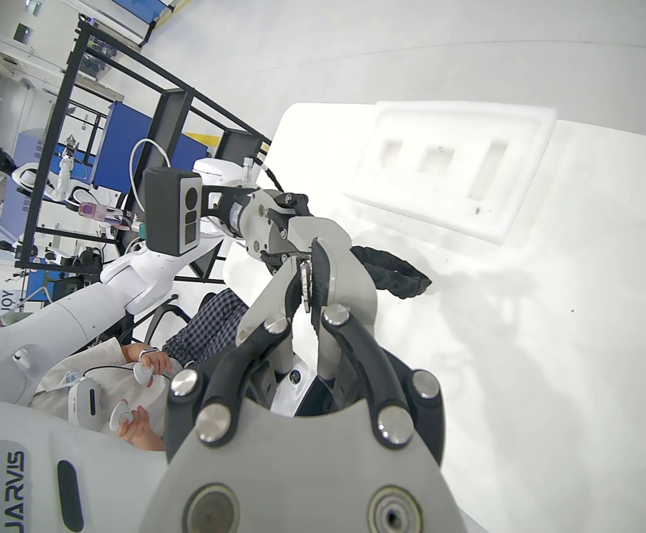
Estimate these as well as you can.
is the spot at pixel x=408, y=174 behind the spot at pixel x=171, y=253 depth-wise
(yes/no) Yes
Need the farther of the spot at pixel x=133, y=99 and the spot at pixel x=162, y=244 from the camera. It would be the spot at pixel x=133, y=99.
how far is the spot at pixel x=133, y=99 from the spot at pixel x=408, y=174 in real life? I get 492.6 cm.
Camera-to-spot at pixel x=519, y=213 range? Estimated at 35.0 cm.
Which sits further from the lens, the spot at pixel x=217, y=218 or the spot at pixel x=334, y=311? That's the spot at pixel x=217, y=218.
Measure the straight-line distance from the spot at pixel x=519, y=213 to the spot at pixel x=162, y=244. I'd say 46.8 cm.
